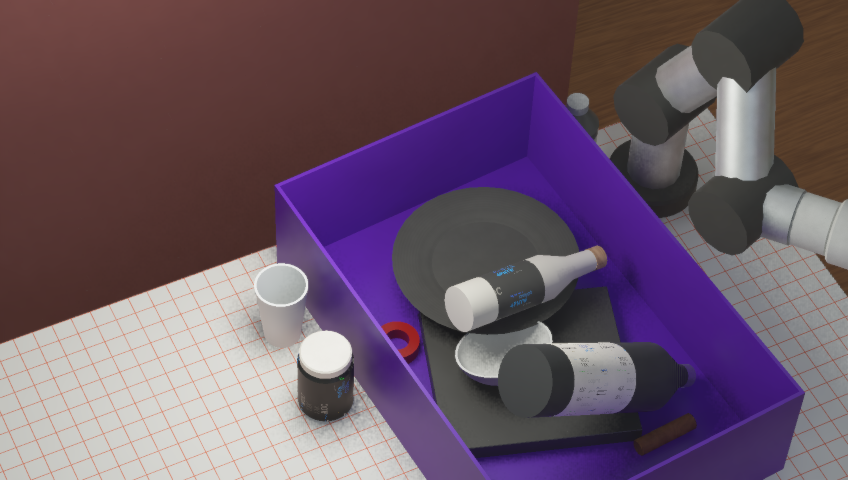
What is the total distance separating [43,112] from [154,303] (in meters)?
0.37

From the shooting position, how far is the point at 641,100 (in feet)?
9.80

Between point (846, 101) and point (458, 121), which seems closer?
point (458, 121)

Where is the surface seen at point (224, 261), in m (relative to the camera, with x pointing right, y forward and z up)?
(-0.320, 3.673, -0.035)

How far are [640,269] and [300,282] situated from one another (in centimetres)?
45.1

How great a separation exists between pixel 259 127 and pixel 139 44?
1.031 ft

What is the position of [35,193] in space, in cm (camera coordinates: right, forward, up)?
(-56.7, 334.0, 6.8)

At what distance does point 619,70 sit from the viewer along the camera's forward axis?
13.854ft

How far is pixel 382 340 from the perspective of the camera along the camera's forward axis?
2.80 meters

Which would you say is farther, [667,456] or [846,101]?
[846,101]

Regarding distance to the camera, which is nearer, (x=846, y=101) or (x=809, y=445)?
(x=809, y=445)

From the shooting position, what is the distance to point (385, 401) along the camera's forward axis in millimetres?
2887

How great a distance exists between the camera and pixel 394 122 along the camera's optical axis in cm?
360.6

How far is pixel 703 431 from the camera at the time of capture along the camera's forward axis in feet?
9.58

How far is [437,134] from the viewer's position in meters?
3.04

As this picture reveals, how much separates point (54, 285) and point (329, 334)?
795 millimetres

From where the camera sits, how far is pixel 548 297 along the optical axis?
292.7 centimetres
